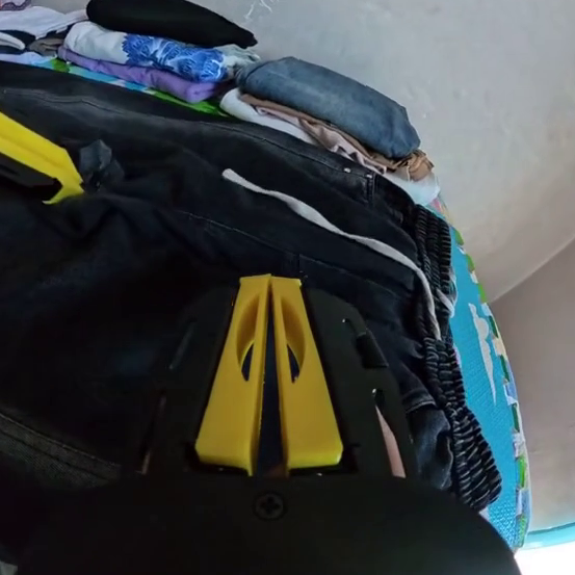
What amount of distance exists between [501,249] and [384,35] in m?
1.256

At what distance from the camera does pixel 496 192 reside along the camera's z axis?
114.7 cm

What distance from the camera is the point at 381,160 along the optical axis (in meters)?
0.648

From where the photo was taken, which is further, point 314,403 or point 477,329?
point 477,329

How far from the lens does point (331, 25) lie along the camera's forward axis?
76.1 centimetres

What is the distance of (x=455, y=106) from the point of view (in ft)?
2.969

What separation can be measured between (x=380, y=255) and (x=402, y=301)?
7.0 cm

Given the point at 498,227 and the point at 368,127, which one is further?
the point at 498,227

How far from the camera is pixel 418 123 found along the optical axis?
98.9 cm

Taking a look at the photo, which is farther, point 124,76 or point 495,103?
point 495,103

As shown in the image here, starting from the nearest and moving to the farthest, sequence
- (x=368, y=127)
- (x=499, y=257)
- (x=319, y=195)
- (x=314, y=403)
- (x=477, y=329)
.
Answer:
(x=314, y=403) < (x=319, y=195) < (x=477, y=329) < (x=368, y=127) < (x=499, y=257)

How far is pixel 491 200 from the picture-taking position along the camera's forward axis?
1183mm

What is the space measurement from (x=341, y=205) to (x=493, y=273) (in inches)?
64.12

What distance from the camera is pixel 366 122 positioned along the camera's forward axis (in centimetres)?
62.5

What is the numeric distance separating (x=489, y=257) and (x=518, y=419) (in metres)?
1.286

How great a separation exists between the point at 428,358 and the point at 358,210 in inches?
9.05

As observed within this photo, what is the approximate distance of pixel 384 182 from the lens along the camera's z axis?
1.740 ft

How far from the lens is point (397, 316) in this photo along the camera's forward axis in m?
0.361

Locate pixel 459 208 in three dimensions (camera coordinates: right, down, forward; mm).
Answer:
(838, -378, 1252)

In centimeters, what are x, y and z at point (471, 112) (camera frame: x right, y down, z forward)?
(74.4, -68.7, 90.7)

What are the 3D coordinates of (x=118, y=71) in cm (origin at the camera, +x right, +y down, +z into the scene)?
(-42.5, -55.1, 54.1)

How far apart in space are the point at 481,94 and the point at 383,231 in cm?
100.6

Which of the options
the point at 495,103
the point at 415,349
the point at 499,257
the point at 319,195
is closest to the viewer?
the point at 415,349
